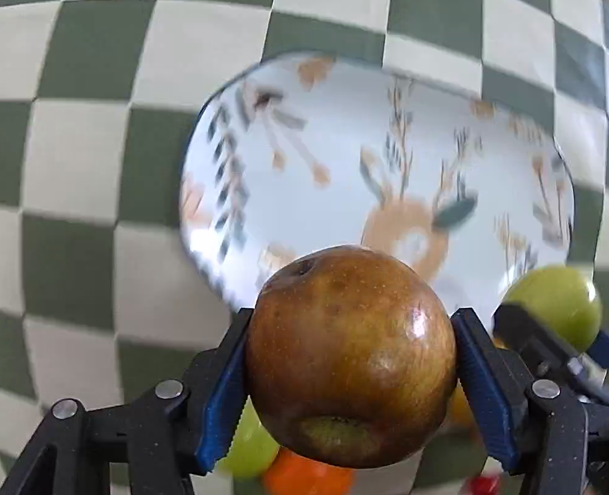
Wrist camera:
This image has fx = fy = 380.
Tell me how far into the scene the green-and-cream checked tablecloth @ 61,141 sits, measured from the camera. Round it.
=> Depth: 20 centimeters.
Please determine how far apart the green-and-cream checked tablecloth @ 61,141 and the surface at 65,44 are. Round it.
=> About 7 centimeters, straight-line.
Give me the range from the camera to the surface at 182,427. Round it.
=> Estimated at 7 centimeters.
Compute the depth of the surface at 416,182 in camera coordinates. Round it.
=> Approximately 23 centimeters.
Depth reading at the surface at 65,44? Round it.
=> Close to 19 centimeters.
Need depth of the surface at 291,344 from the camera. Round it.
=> That's 9 centimeters.
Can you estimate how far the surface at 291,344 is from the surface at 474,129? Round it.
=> Estimated: 20 centimeters.
